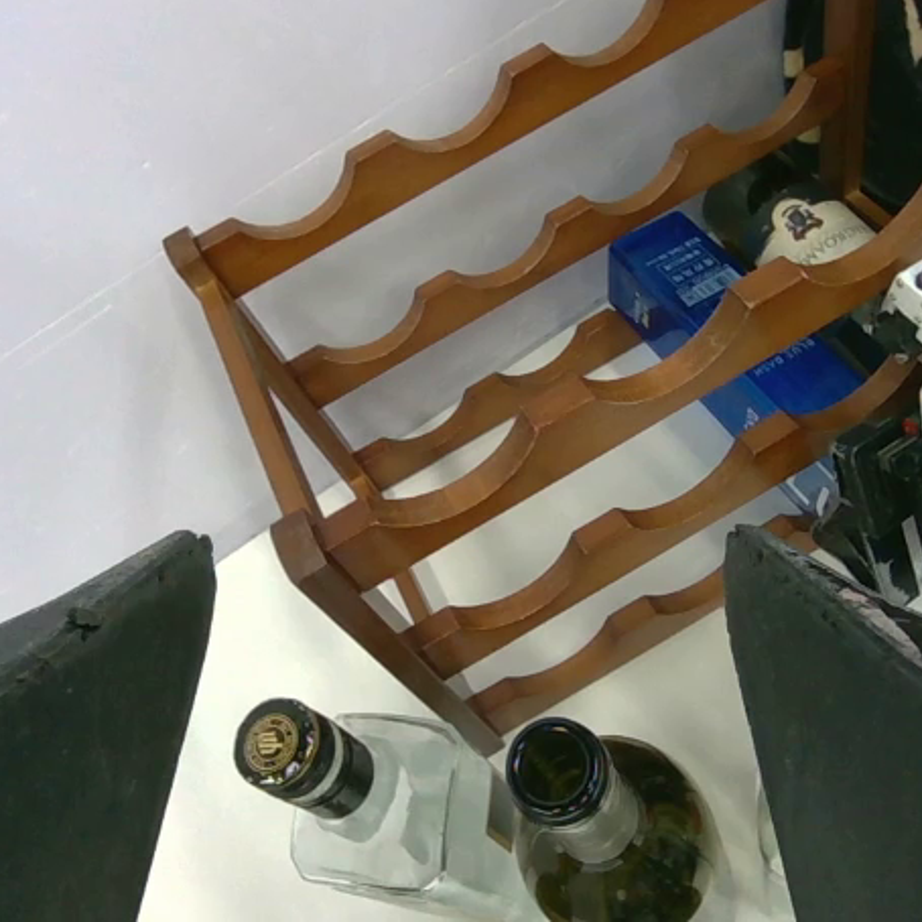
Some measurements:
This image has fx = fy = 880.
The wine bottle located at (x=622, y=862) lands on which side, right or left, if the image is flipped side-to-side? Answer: left
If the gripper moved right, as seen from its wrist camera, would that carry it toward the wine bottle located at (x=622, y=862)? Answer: yes
